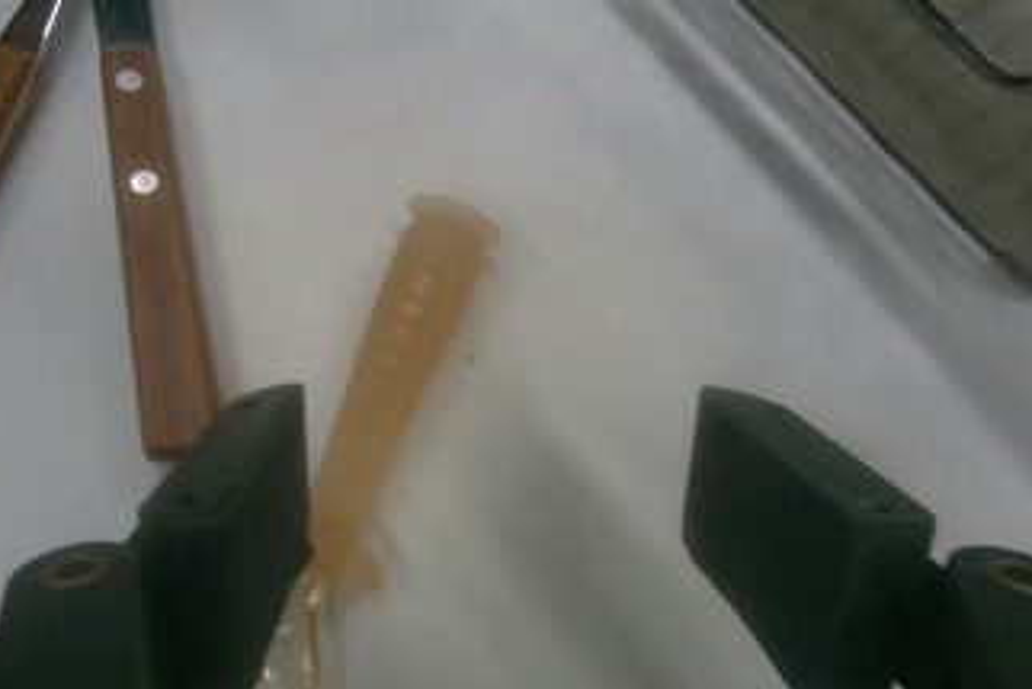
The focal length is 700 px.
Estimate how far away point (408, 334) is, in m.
0.136
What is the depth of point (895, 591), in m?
0.067
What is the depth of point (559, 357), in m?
0.149
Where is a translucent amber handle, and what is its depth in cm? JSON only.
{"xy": [447, 238], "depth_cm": 13.9}
